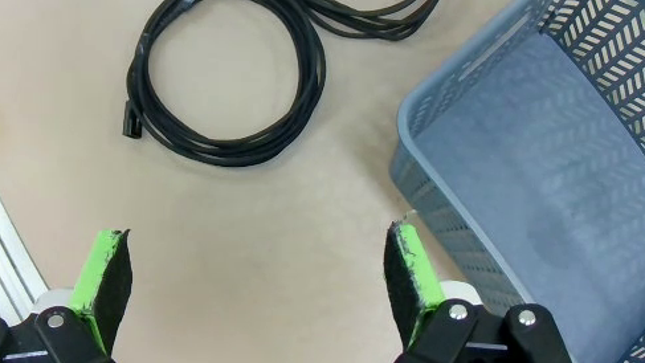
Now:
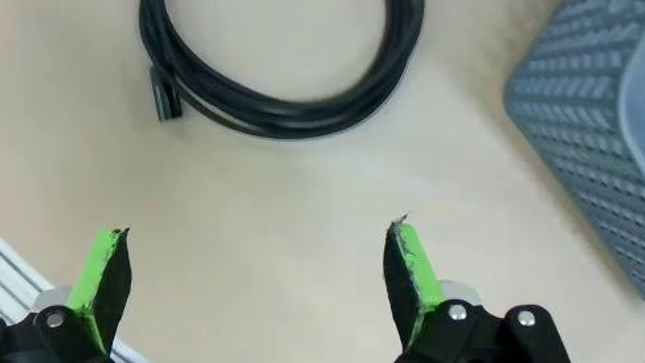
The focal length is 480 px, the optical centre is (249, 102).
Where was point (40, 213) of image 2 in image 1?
[35, 189]
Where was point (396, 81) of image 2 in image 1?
[297, 134]
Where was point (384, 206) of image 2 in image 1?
[274, 234]
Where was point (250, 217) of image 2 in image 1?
[172, 221]
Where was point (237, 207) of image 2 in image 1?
[165, 211]
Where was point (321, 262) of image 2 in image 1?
[217, 269]
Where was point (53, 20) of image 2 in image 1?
[81, 65]
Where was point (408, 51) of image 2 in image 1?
[305, 116]
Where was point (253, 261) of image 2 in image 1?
[167, 255]
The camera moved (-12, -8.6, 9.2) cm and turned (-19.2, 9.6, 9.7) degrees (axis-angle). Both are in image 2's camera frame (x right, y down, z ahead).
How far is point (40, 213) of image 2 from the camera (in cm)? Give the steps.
Same point in image 1: (35, 189)
Lens distortion: too large to triangulate
Depth ≈ 28.1 cm
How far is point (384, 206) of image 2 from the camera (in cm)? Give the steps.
Same point in image 1: (274, 234)
Lens distortion: small
With the camera's turn undone = (274, 234) rotated by (19.2, -9.6, -9.7) degrees = (201, 71)
Shift in x = 201 - 384 = -183 px
Pixels from centre = 201 - 249 = -48 px
Depth = (focal length · move right - pixels from centre · move ahead) / shift = (480 · (-12) - (-48) · 9.2) / (-183) = (-5760 - (-441.6)) / (-183) = -5318.4 / (-183) = 29.1 cm
